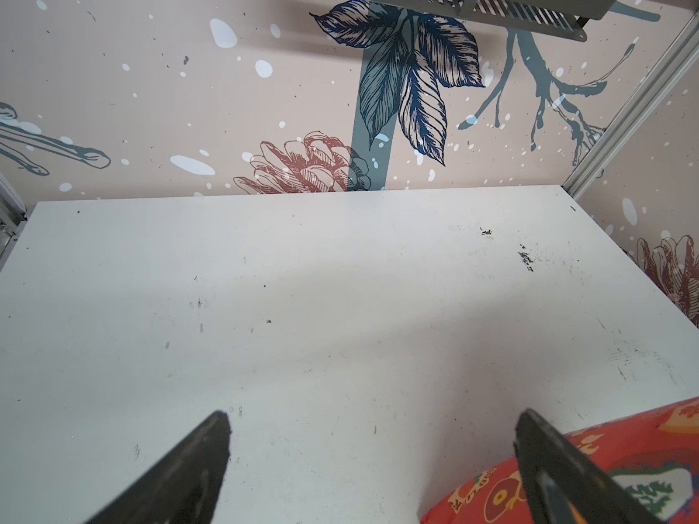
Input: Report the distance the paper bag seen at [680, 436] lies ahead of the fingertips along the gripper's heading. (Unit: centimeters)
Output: 4.2
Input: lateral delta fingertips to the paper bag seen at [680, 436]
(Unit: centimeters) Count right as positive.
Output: +17.6
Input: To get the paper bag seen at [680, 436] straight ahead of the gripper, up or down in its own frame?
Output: down
